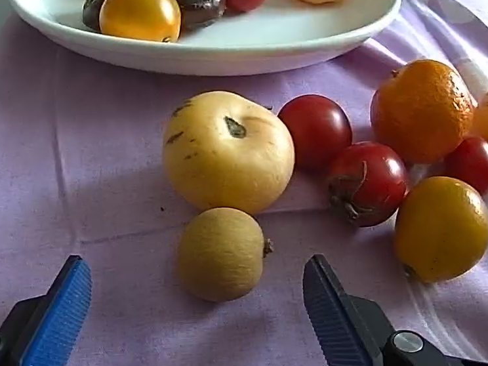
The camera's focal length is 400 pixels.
For the yellow tomato @ (140, 10) to get to the small brown fruit @ (222, 264), it must be dragged across the image to the right.
The orange-yellow fruit @ (442, 228) is placed, relative to the small brown fruit @ (222, 264), to the right in this shot.
Toward the big yellow apple-like fruit @ (227, 152), the orange-yellow fruit @ (442, 228) must move in the image in this vertical direction: up.
